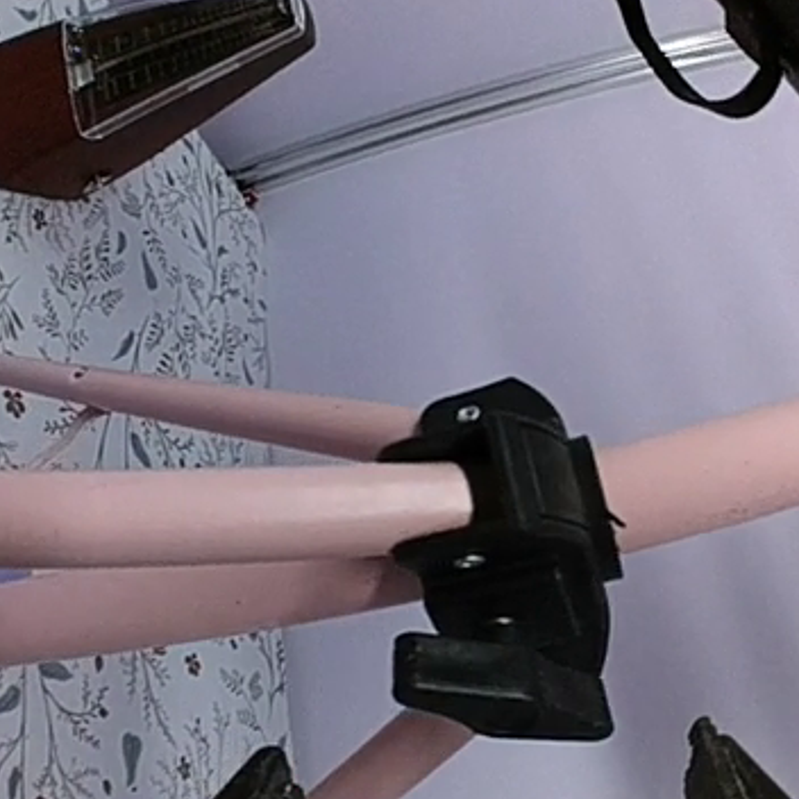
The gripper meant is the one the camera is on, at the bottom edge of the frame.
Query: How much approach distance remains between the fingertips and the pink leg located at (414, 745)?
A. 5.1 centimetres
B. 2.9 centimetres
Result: B.
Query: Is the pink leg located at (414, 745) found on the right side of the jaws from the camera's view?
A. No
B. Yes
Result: A.
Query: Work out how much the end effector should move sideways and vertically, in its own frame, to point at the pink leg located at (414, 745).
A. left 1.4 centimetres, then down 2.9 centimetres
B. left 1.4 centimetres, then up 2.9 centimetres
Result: A.
